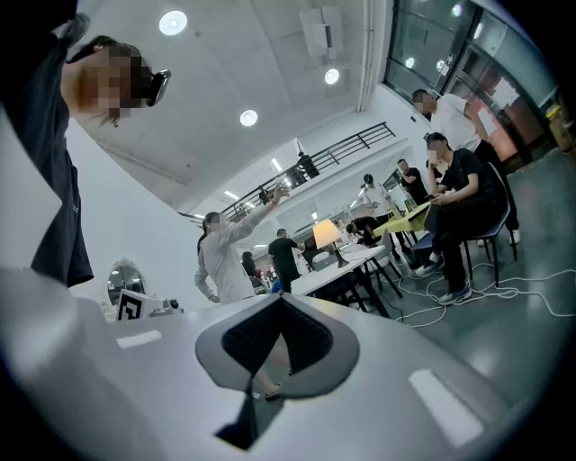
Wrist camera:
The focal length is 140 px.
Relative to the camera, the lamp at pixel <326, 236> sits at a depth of 0.91 m.
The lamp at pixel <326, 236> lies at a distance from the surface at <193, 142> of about 5.41 m.
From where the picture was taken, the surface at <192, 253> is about 1.82 m away.
